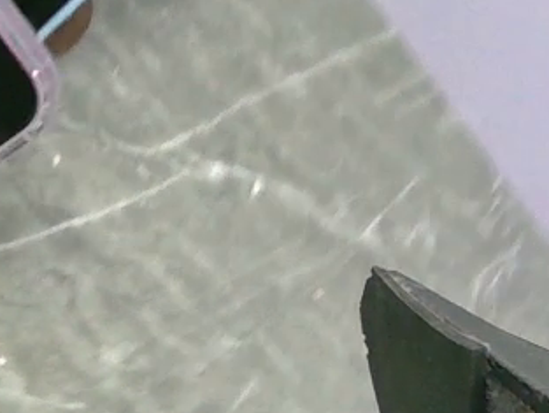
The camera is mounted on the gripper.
Would point (x=106, y=289) be more than 25 centimetres from the camera in this shot?
Answer:
yep
Judging by depth only, is point (x=337, y=382) nearer to the viewer than point (x=520, y=113)?
Answer:
yep
distance camera point (x=516, y=227)
Spell it out.
Answer:
seventy centimetres
What is the depth value of point (x=60, y=369)? Spell it out.
Answer:
thirty-five centimetres
Compare point (x=72, y=366) with point (x=406, y=101): which one is closer to the camera?
Answer:
point (x=72, y=366)
Can you measure point (x=337, y=382) to point (x=72, y=366)? Spell it out.
Answer:
eighteen centimetres
Point (x=60, y=369) from point (x=516, y=227), distance? Spell it out.
Answer:
forty-seven centimetres
